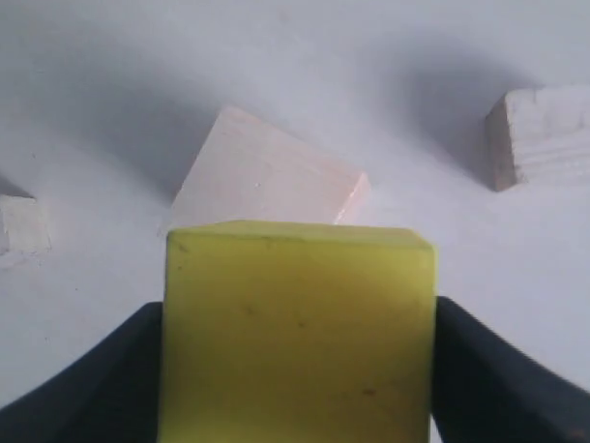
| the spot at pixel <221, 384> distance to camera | 9.5 cm |
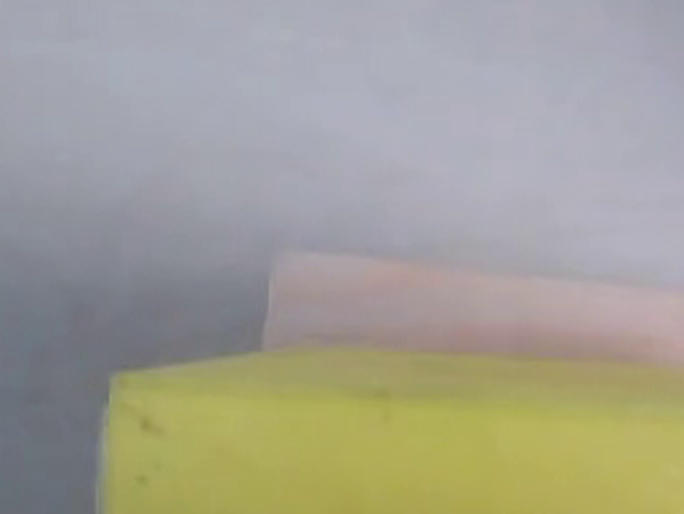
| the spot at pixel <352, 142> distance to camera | 26.7 cm |
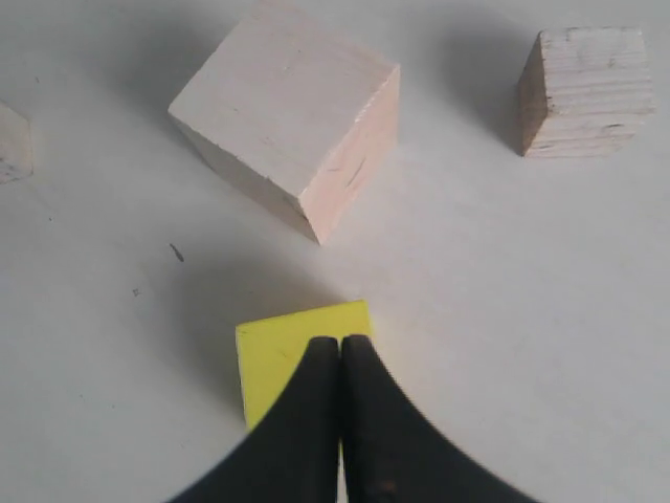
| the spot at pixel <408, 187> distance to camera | 30.5 cm |
